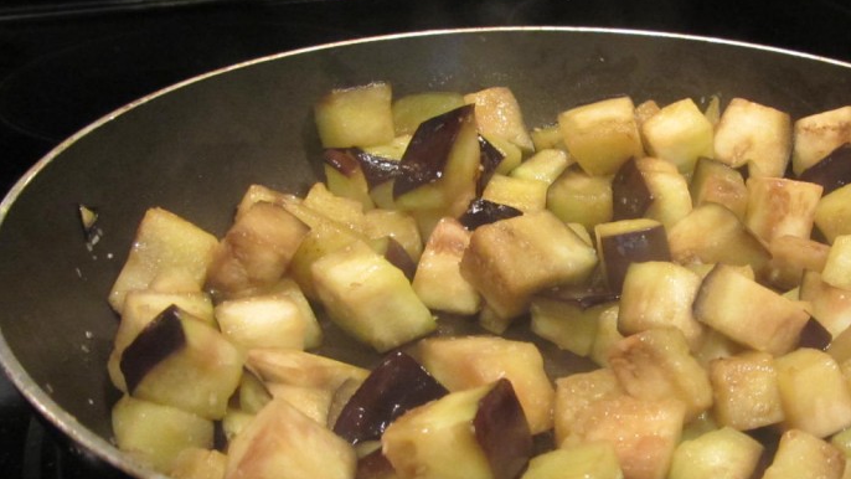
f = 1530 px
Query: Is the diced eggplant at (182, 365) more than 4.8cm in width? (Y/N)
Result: N.
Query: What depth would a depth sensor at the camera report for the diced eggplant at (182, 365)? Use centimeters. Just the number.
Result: 32.9
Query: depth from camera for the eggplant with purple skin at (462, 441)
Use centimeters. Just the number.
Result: 30.2
